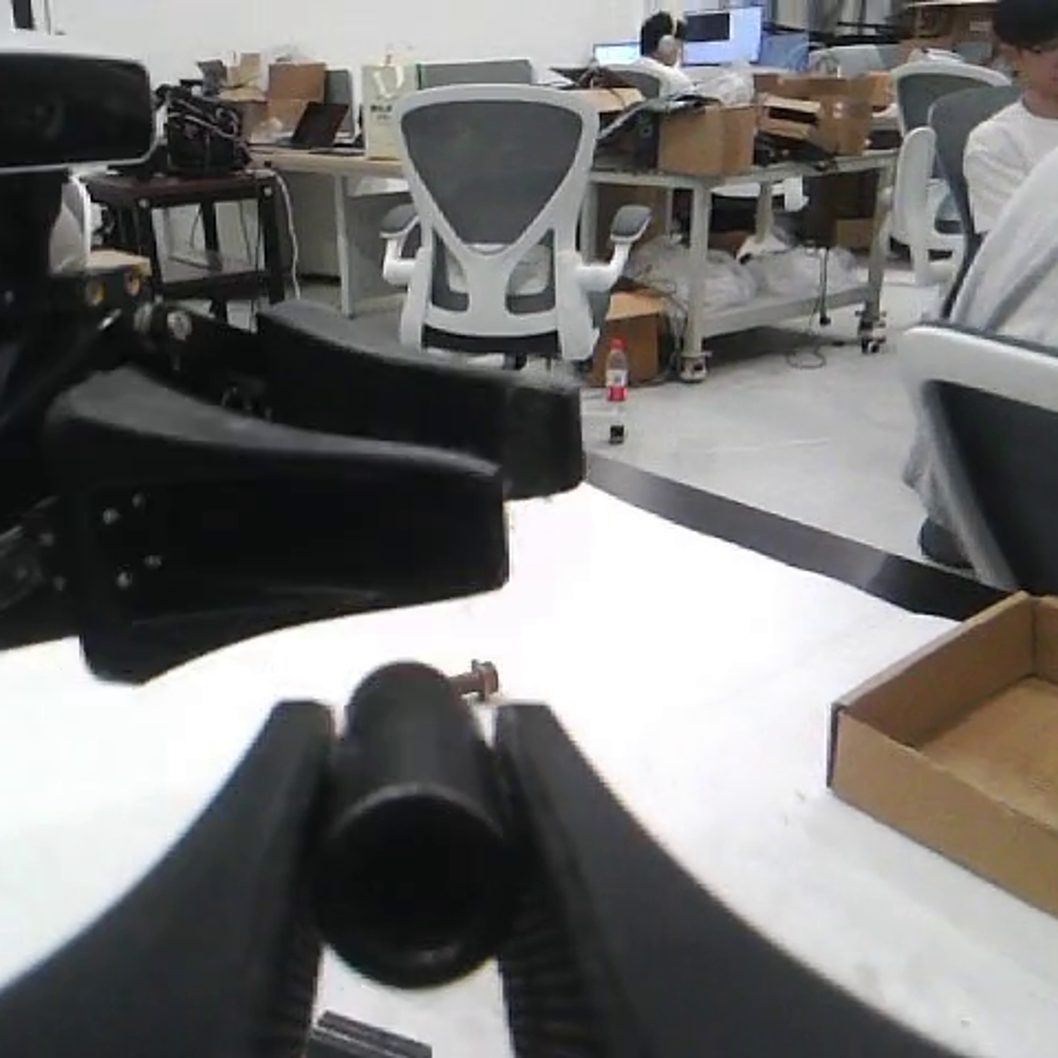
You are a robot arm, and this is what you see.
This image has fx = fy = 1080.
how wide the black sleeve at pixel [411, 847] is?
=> About 16 mm.
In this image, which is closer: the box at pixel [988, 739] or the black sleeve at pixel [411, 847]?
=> The black sleeve.
